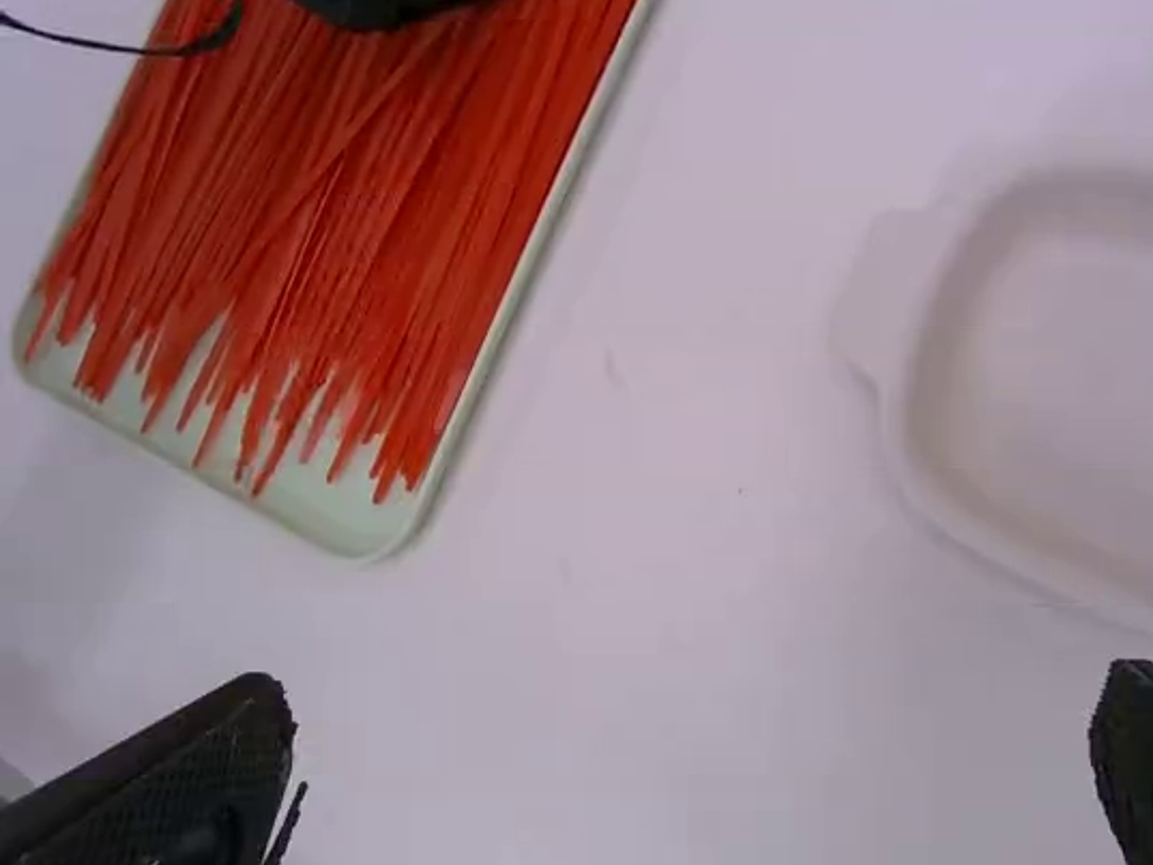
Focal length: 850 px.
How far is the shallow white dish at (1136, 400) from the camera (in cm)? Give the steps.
Real size ≈ 14.7 cm
Opposite edges: (1101, 166), (1101, 612)
Size in pixels = 612 - 166 = 446 px
Distance = focal length * real size / size in pixels = 850 * 14.7 / 446 = 28.0 cm
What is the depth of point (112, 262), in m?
0.43
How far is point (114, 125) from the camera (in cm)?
43.6
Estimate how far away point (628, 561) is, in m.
0.34
